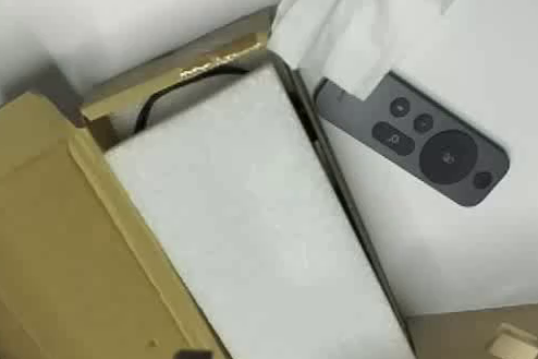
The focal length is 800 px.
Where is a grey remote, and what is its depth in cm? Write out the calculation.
Location: (394, 120)
Edge pixels: (393, 161), (431, 100)
Span in the image = √((431 − 393)² + (161 − 100)²) = 72 px
Physical span ≈ 4.6 cm
Depth = focal length × physical span ÷ span in the image = 800 × 4.6 ÷ 72 = 51.1 cm
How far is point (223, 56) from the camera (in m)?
0.452
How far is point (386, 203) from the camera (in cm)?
55.5
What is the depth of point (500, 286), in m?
0.595
